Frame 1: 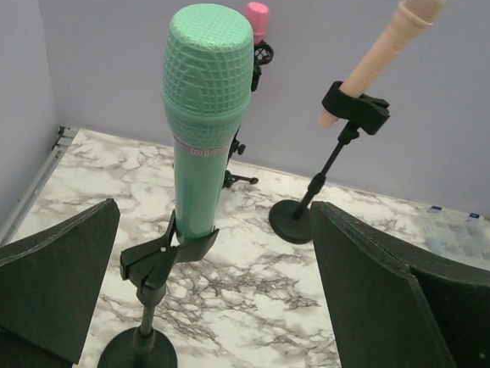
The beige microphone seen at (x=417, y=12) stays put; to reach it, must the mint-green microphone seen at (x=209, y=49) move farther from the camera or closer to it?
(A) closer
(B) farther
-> (B)
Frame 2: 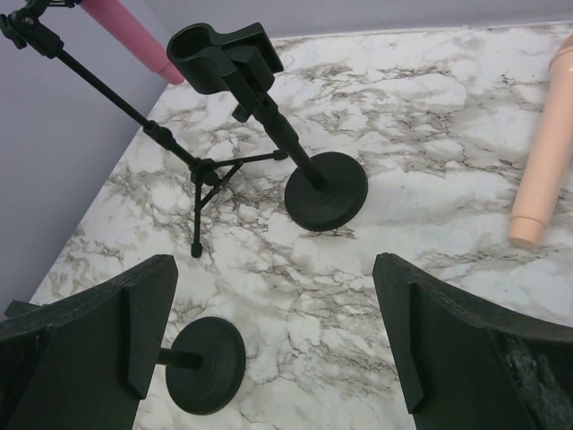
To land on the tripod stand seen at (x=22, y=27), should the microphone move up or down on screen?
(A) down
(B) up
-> (B)
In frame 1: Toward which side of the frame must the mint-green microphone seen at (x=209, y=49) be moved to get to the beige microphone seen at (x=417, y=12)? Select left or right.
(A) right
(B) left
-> (A)
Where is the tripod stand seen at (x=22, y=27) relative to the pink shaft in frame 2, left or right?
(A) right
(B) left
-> (B)
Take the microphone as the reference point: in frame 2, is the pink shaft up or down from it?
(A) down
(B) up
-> (B)
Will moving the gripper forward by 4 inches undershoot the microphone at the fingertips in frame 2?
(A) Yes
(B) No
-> (A)
